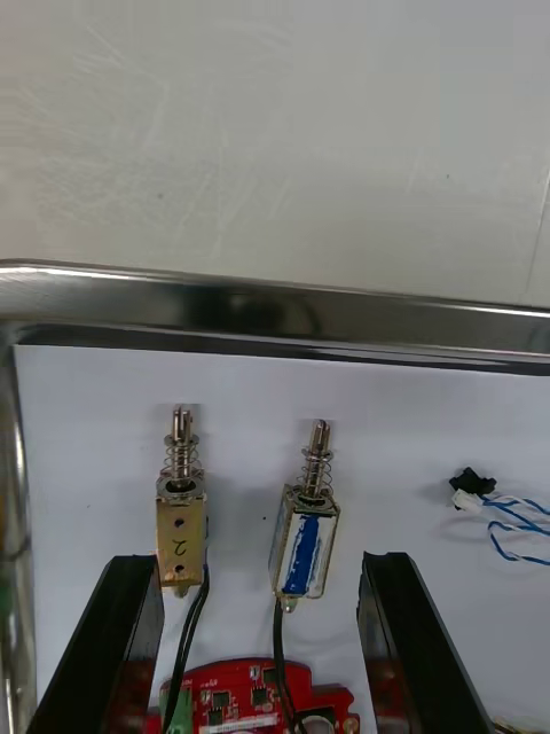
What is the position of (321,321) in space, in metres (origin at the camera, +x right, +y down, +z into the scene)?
(0.013, -0.008, 0.100)

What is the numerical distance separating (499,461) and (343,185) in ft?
0.342

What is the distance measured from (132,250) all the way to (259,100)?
0.165 ft

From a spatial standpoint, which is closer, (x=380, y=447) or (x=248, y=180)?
(x=248, y=180)

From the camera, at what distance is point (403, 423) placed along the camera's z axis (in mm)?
142

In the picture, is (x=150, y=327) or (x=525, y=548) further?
(x=525, y=548)

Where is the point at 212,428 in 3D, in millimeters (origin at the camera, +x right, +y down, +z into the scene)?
(-15, 21, 132)

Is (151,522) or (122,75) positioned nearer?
(122,75)

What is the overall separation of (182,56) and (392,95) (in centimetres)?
5.5

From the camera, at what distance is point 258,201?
120 mm

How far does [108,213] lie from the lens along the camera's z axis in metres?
0.116

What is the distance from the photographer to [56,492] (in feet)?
0.429

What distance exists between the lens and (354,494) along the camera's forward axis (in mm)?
146

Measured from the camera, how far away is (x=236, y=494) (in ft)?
0.459

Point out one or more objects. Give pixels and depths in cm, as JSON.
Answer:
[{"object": "round red circuit board", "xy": [245, 707], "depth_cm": 16.0}]

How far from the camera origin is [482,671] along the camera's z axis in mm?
177

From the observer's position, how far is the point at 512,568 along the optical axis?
0.164m

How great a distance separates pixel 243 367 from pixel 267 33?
0.085 m
